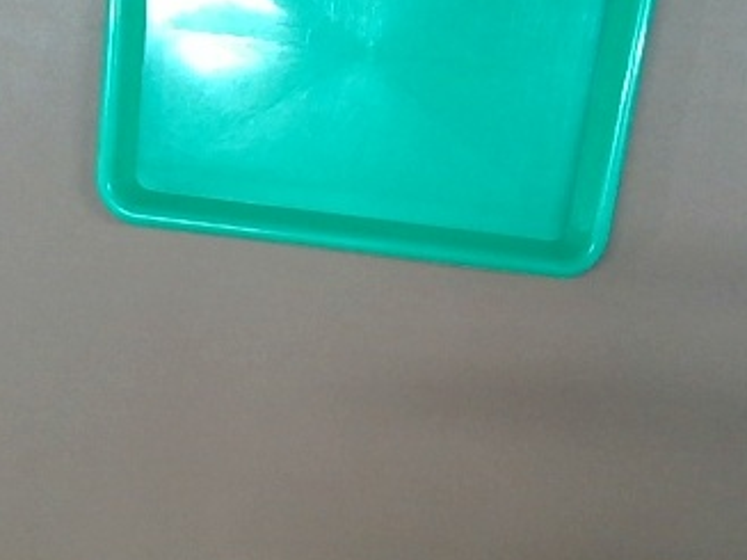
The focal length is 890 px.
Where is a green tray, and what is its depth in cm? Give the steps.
Location: (373, 37)
Edges: (108, 7), (638, 76)
Size in pixels = √((638 - 108)² + (76 - 7)²) = 534 px
Actual size ≈ 33.5 cm
Depth = focal length × actual size / size in pixels = 890 × 33.5 / 534 = 55.8 cm
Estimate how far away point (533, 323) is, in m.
0.622
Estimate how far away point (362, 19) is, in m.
0.572
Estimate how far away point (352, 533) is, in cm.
66.4
